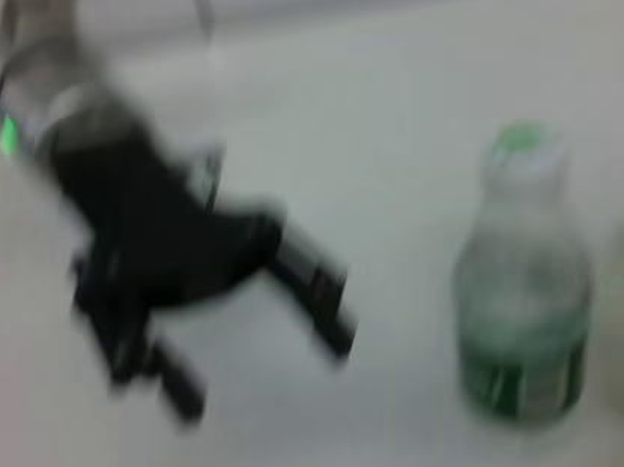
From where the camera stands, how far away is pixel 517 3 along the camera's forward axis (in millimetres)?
839

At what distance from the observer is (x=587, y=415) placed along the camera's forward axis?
0.464 metres

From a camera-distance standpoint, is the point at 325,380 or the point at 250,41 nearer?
the point at 325,380

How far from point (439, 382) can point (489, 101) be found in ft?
0.982

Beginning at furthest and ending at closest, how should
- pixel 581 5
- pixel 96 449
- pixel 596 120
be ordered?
1. pixel 581 5
2. pixel 596 120
3. pixel 96 449

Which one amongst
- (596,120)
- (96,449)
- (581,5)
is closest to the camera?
(96,449)

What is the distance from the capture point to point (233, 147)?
715 mm

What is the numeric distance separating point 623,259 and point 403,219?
0.560 ft

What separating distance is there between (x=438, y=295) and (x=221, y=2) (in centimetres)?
37.7

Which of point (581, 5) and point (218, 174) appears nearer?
point (218, 174)

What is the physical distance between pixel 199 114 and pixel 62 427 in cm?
32.9

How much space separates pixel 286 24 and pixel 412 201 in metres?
0.275

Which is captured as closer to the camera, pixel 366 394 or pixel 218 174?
pixel 366 394

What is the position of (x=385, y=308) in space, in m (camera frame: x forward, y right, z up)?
(0.543, 0.044, -0.045)

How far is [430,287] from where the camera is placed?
21.87 inches

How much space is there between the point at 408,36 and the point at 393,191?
235 mm

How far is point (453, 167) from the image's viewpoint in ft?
2.149

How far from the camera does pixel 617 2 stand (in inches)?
32.34

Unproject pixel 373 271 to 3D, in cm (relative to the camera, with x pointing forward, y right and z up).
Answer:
(57.1, 3.9, -2.4)

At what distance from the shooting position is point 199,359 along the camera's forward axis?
53.5 centimetres

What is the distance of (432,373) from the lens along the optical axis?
50.1 cm

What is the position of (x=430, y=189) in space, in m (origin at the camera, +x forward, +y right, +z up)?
(0.638, 0.084, 0.031)

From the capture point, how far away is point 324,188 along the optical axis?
65.6 cm
